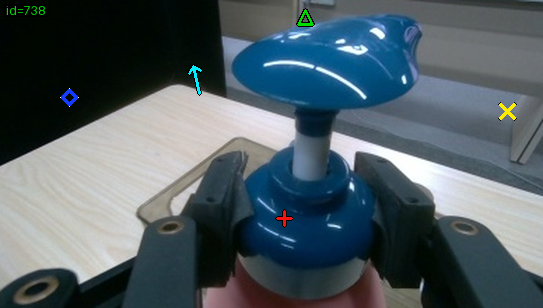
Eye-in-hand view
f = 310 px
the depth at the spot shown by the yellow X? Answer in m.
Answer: 1.75 m.
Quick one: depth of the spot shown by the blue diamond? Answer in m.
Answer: 1.04 m.
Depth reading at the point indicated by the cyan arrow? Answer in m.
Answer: 1.48 m.
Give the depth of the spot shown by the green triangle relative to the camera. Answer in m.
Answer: 1.61 m.
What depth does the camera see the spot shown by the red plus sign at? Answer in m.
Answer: 0.07 m.
